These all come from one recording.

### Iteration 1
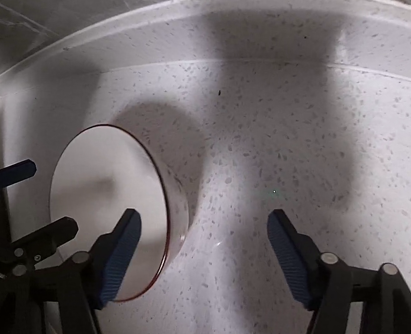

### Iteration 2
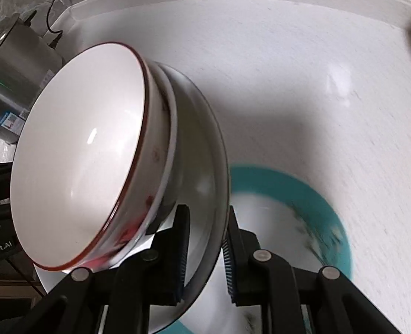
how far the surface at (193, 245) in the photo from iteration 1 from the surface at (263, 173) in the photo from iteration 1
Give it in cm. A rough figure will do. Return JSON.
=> {"result_cm": 7}
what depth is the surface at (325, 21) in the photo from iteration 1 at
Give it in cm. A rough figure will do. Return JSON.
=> {"result_cm": 9}
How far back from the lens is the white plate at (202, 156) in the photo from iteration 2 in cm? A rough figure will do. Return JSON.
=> {"result_cm": 12}
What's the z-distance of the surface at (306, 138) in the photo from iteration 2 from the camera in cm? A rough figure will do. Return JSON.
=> {"result_cm": 21}
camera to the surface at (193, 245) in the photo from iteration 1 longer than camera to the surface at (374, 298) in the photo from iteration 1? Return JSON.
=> {"result": true}
